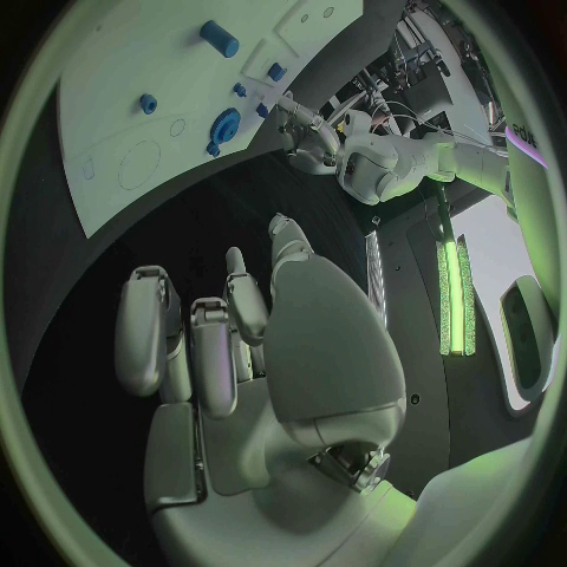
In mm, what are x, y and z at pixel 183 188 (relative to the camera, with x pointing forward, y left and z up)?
(288, 209, 167)

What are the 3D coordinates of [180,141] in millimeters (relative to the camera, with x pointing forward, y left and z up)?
(168, 143, 166)

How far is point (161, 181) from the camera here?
0.20 metres

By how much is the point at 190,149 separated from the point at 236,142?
0.15m

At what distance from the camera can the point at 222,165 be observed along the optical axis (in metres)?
0.37

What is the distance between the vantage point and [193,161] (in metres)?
0.24

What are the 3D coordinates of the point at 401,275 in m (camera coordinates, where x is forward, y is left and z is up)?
(1.632, -1.505, 0.079)

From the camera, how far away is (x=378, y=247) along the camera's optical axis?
2251 mm

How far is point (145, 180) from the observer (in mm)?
163

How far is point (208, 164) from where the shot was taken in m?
0.31

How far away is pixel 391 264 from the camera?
1851mm

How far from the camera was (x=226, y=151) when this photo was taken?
12.27 inches

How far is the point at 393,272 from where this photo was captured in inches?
68.95
